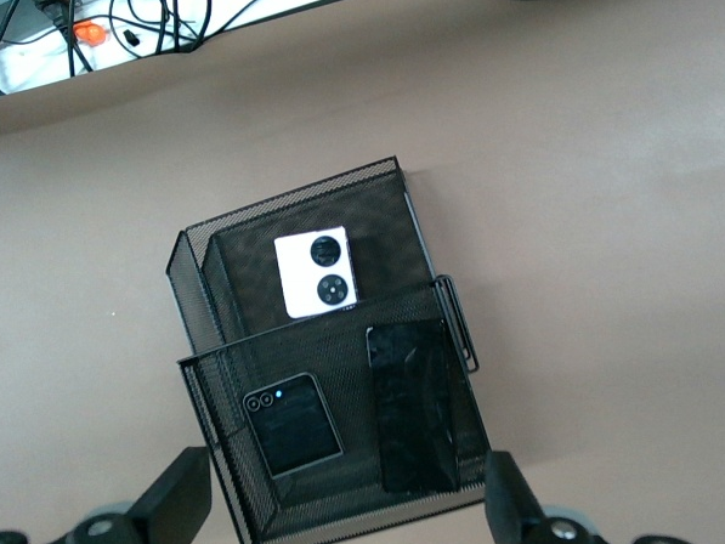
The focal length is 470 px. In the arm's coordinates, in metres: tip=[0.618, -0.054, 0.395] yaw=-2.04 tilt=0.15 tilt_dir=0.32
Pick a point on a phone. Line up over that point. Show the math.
Phone: pixel (408, 361)
Where the gripper would land: (399, 354)
Gap right in the picture ≈ 0.009 m
Gap up in the picture ≈ -0.006 m
Picture right, in the arm's axes = (cos(yaw), sin(yaw)) = (cos(-2.04), sin(-2.04)) = (-0.452, -0.892)
Picture up, in the arm's axes = (-sin(yaw), cos(yaw)) = (0.892, -0.452)
Move = gap right × picture right + gap up × picture up = 0.009 × (-0.452, -0.892) + (-0.006) × (0.892, -0.452) = (-0.009, -0.005) m
Goal = tip + move = (0.618, -0.054) + (-0.009, -0.005) = (0.609, -0.059) m
Distance to move = √((-0.009)² + (-0.005)²) = 0.010 m
Already lined up (within 0.02 m)? 0.010 < 0.02, so yes
